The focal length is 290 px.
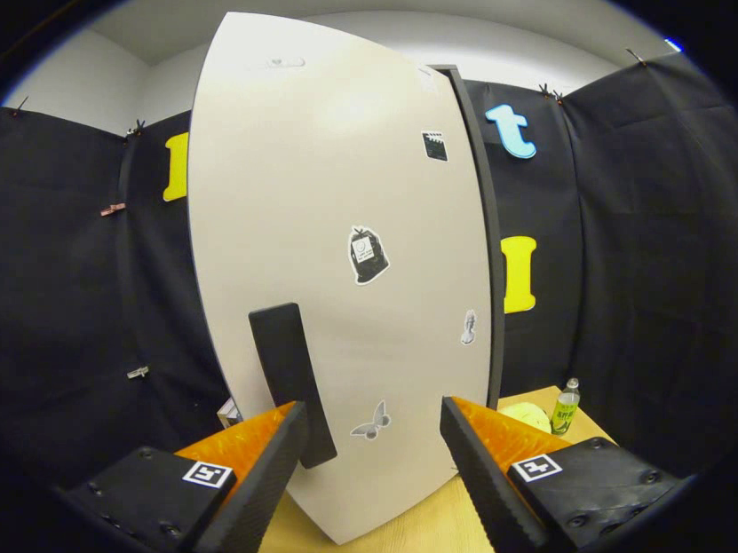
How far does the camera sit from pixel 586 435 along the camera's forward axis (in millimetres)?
490

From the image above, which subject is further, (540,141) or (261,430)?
(540,141)

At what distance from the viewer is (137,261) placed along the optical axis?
76.8 cm

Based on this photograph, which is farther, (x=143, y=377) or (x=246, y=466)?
(x=143, y=377)

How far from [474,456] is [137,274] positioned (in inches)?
42.91

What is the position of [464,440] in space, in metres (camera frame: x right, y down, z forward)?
(0.041, 0.081, 0.101)

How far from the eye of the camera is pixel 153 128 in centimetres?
71.6

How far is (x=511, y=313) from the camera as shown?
3.335 feet

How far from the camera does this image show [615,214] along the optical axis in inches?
30.51

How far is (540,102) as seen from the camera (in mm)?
886

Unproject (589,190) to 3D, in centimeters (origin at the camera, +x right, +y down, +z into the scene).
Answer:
(89.8, -41.0, 89.1)

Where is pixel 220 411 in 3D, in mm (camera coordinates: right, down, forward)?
(-325, 336, 512)

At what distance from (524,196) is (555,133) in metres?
0.413

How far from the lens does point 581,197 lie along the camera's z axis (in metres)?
0.944

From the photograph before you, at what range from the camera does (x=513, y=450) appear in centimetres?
8.2

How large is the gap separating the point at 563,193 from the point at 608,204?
205mm

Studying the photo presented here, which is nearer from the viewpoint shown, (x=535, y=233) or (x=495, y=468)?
(x=495, y=468)

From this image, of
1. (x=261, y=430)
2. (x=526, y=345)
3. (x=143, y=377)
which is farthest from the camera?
(x=526, y=345)

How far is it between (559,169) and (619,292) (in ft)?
1.988

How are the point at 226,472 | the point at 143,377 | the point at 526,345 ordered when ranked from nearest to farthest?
the point at 226,472, the point at 143,377, the point at 526,345

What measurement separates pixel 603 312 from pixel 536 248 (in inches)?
16.72

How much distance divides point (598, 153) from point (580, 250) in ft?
1.582

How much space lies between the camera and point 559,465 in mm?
58
